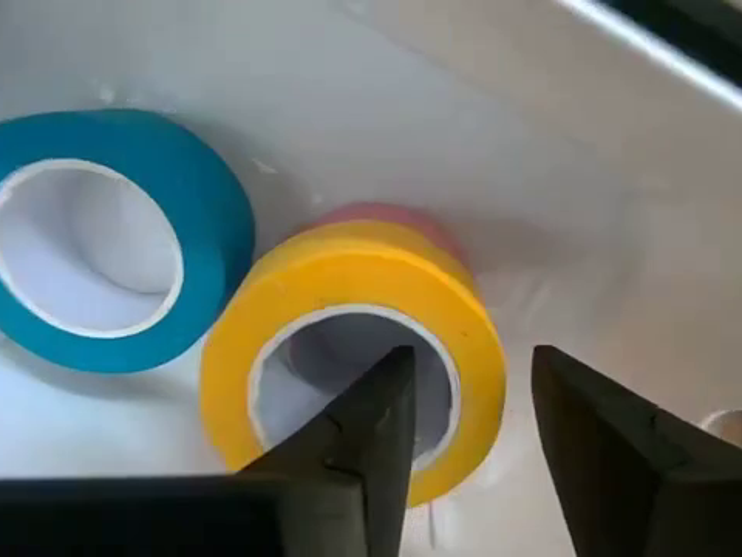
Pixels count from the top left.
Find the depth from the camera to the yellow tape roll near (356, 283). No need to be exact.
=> About 9 cm
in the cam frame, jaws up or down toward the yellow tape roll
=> Up
